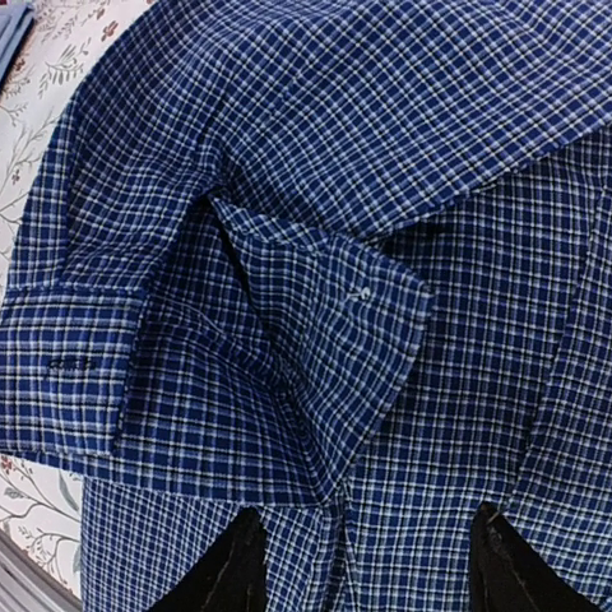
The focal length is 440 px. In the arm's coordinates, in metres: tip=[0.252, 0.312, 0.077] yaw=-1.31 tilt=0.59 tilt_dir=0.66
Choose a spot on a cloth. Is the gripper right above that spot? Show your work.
Cloth: at (367, 270)
Spot straight below the gripper: (405, 465)
Gap right in the picture ≈ -0.006 m
Gap up in the picture ≈ 0.066 m
Picture right, in the arm's axes = (cos(yaw), sin(yaw)) = (cos(-1.31), sin(-1.31)) = (0.258, -0.966)
Picture up, in the arm's axes = (-sin(yaw), cos(yaw)) = (0.966, 0.258)
Move = gap right × picture right + gap up × picture up = -0.006 × (0.258, -0.966) + 0.066 × (0.966, 0.258) = (0.062, 0.023) m
Target = tip + move = (0.252, 0.312) + (0.062, 0.023) = (0.314, 0.335) m
Distance to move = √(0.062² + 0.023²) = 0.066 m
Lined up (within 0.02 m)? 0.066 ≥ 0.02, so no
